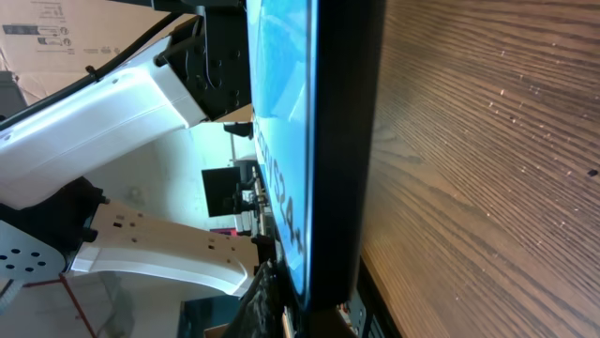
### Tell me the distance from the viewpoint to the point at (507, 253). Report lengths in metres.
0.187 metres

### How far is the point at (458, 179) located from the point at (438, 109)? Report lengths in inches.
2.3 inches

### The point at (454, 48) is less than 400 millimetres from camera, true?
yes

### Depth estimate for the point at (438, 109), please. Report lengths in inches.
9.4 inches

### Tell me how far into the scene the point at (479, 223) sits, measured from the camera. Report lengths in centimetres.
20.7 centimetres

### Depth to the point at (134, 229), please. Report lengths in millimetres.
343 millimetres

